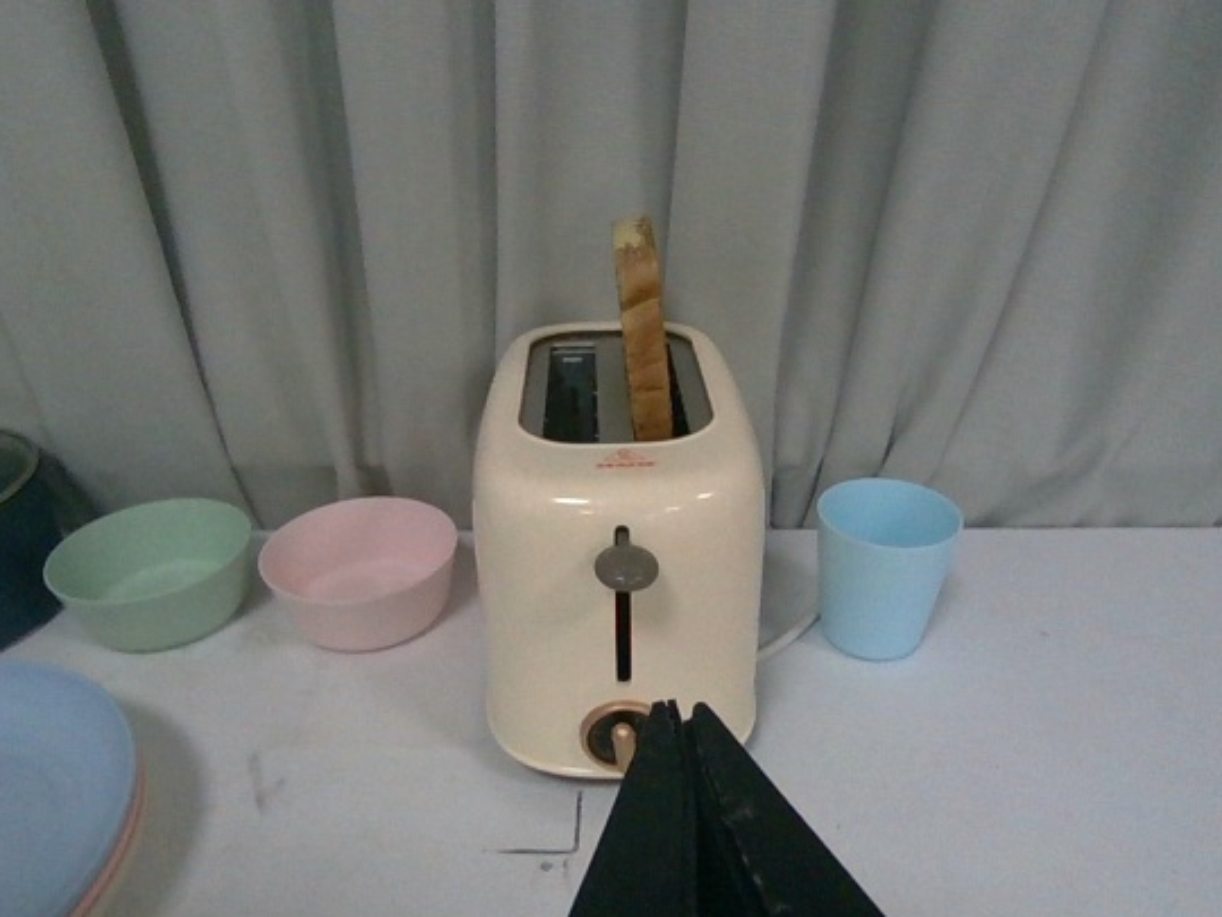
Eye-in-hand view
> For a person standing opposite the camera and facing it, which side of the cream toaster is the blue cup on from their point of view, left or right?
[A] left
[B] right
A
> If the cream toaster is towed to the right on screen, is it being pulled toward the blue cup?
[A] yes
[B] no
A
